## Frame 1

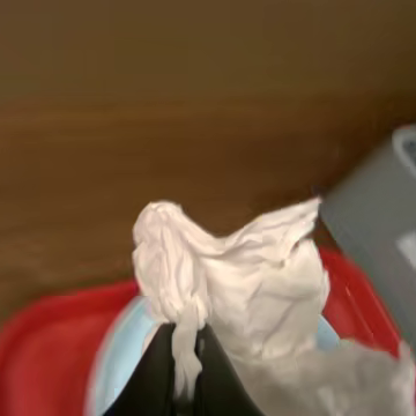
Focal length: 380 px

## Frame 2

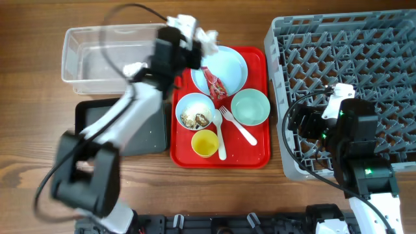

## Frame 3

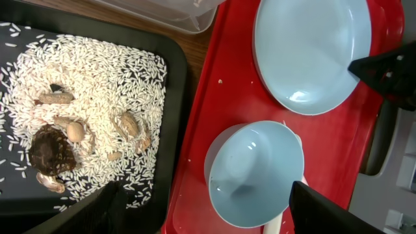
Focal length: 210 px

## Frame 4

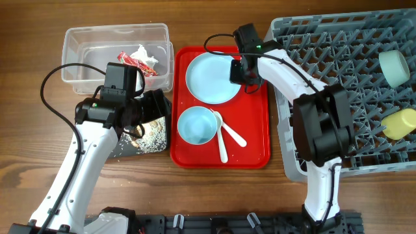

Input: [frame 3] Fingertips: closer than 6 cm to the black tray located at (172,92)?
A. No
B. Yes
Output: A
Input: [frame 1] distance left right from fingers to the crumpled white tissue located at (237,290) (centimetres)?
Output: Right by 1.8 cm
